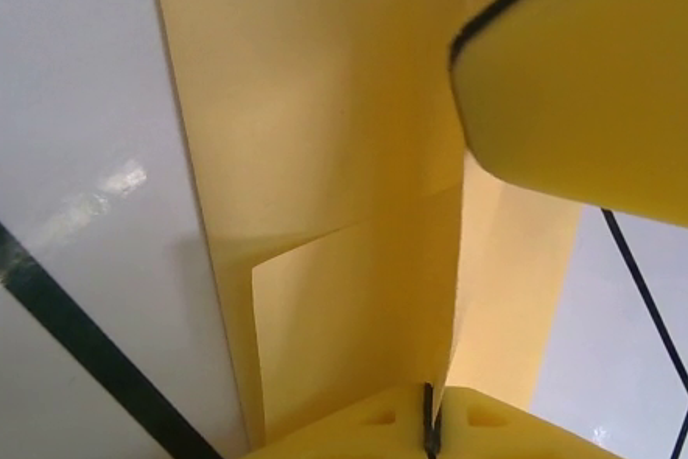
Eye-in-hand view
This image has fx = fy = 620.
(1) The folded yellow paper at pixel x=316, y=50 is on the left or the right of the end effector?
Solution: left
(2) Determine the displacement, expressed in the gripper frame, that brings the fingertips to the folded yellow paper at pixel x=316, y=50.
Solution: left: 1.8 cm, then up: 5.0 cm, then forward: 2.5 cm
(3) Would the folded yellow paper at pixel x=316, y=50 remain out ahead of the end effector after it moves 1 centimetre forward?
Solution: yes
